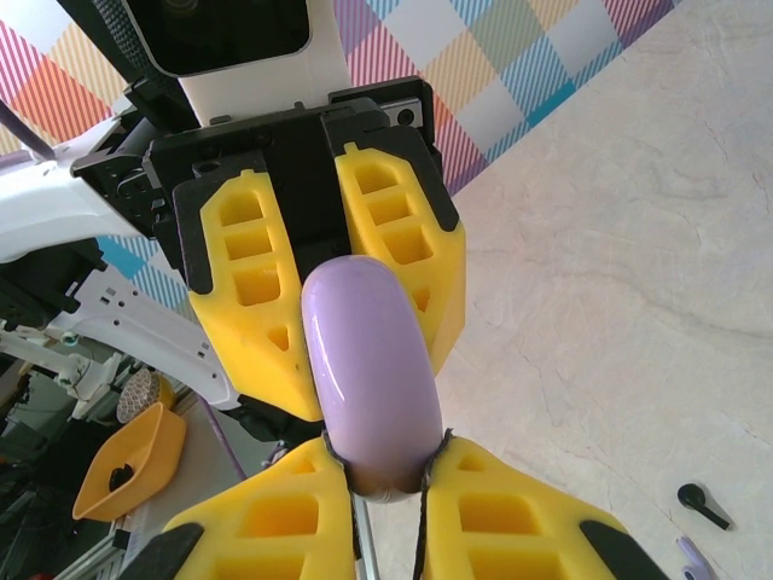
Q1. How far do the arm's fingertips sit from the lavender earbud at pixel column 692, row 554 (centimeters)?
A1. Roughly 32.3 cm

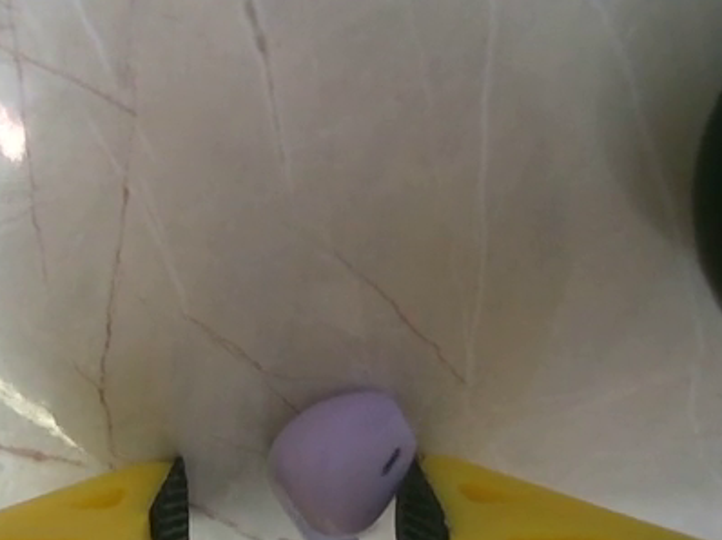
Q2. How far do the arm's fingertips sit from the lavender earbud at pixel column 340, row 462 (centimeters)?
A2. Roughly 1.5 cm

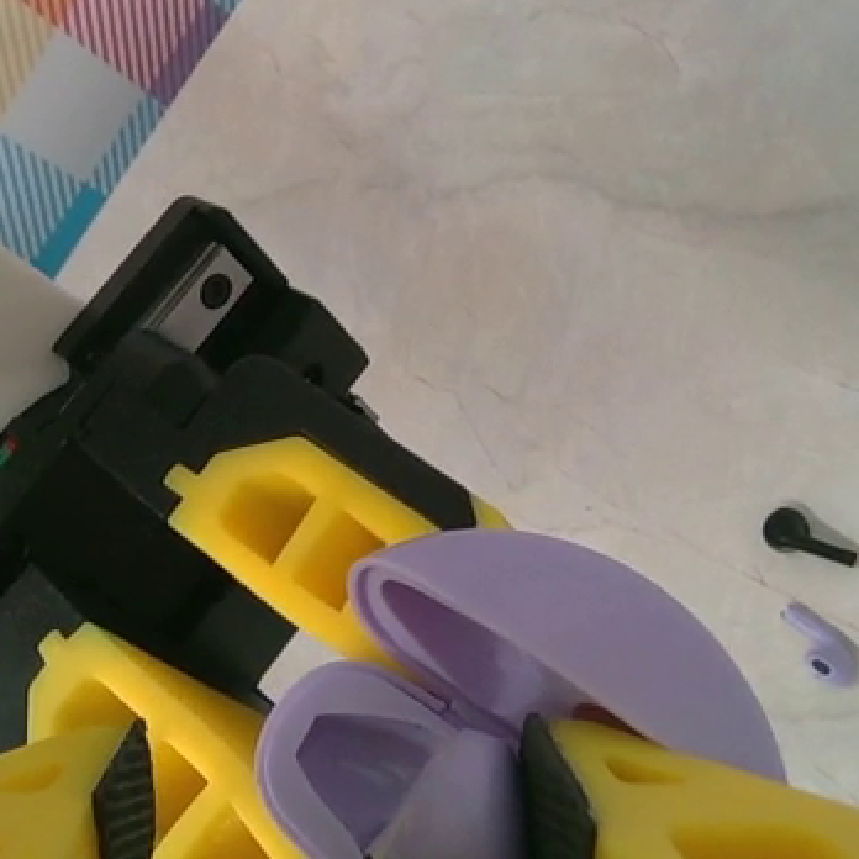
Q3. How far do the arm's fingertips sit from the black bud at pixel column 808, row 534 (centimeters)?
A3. Roughly 31.8 cm

